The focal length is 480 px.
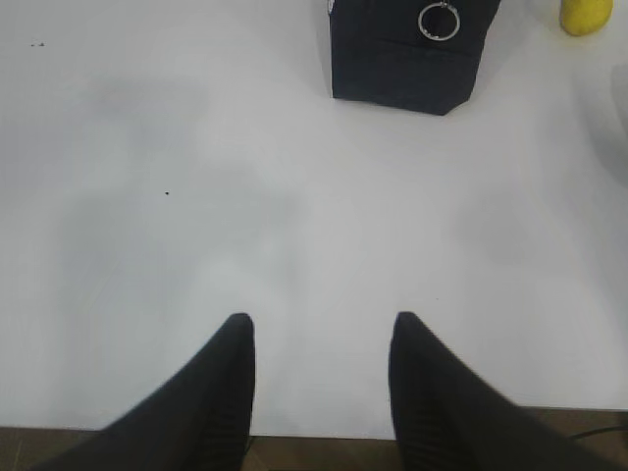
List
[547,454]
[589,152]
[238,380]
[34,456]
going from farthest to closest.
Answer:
[589,152], [34,456], [238,380], [547,454]

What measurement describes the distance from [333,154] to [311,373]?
144 millimetres

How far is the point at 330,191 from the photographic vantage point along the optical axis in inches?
12.44

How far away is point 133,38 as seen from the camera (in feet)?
1.17

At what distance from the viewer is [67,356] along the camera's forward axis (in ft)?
0.84

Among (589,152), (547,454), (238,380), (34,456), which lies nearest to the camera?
(547,454)

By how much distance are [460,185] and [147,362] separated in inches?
8.81

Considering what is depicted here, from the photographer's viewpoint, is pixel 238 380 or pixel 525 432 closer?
pixel 525 432

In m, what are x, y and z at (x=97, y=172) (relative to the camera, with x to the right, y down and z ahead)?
(-0.137, -0.029, 0.306)

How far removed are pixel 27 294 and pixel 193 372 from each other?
22.7cm

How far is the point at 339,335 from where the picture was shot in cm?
27.6

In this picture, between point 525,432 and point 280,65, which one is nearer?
point 525,432

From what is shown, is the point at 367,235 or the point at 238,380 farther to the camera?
the point at 367,235

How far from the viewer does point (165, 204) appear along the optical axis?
301mm

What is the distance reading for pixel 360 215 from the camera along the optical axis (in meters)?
0.31

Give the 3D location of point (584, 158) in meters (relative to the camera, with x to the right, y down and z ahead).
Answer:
(0.193, -0.043, 0.348)

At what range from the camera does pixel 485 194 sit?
0.33 metres

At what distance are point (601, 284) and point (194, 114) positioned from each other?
0.29 metres

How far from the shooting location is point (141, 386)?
0.836 feet

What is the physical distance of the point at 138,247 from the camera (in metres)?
0.29

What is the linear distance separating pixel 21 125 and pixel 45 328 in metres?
0.14

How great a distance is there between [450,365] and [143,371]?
0.21m

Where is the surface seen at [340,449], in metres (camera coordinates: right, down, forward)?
(0.013, 0.120, 0.251)
